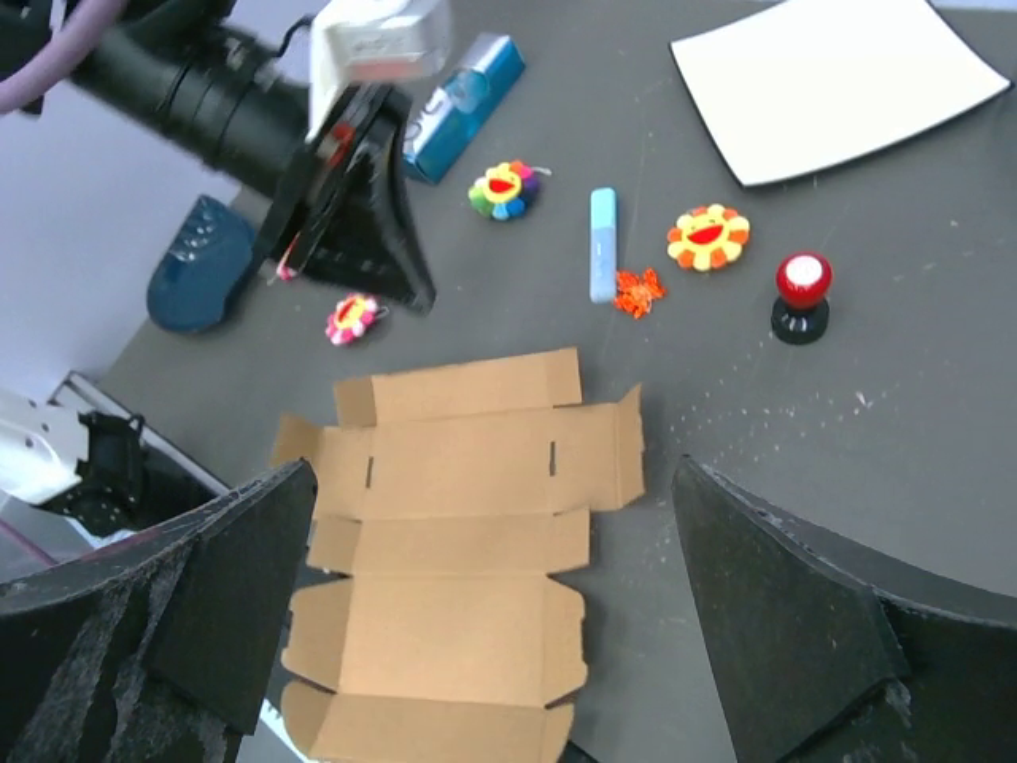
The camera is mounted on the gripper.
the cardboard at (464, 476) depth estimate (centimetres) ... 53
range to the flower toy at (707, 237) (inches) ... 21
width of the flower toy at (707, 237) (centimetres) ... 7
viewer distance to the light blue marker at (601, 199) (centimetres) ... 59
